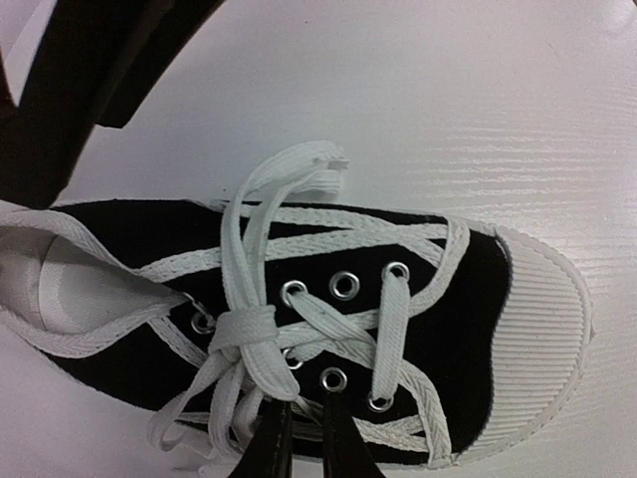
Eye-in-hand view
Looking through the camera, the spot at pixel x=148, y=416 is about 6in away.
In this image, the depth of the spot at pixel x=466, y=363 is roughly 4in.
The spot at pixel x=367, y=221 and the spot at pixel x=148, y=416 are 6in apart.
The depth of the spot at pixel x=407, y=292 is 4in.
